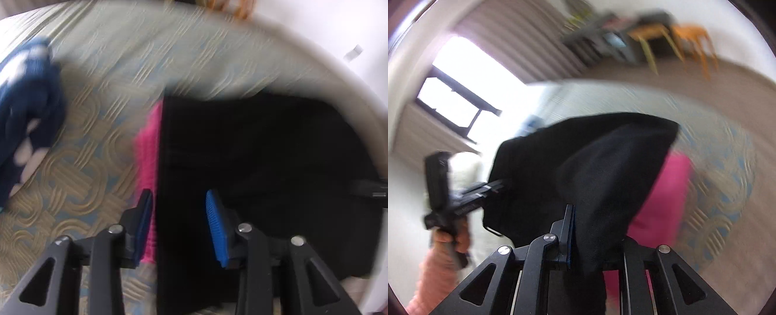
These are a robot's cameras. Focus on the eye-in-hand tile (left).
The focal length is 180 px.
What is the distance between the camera and the point at (239, 124)?
[1] 36.0 cm [2] 67.8 cm [3] 19.1 cm [4] 127.5 cm
3
Length of the straight line joining the black pants seen at (260, 170) and the bed seen at (157, 62)?
[1] 29.5 cm [2] 19.1 cm [3] 8.0 cm [4] 12.4 cm
2
Is the point at (127, 51) or the pink garment seen at (147, 170) the nearer one?
[1] the pink garment seen at (147, 170) [2] the point at (127, 51)
1
Tell me the distance between the pink garment seen at (147, 170) and the point at (239, 124).
[1] 21.8 cm [2] 10.9 cm
2
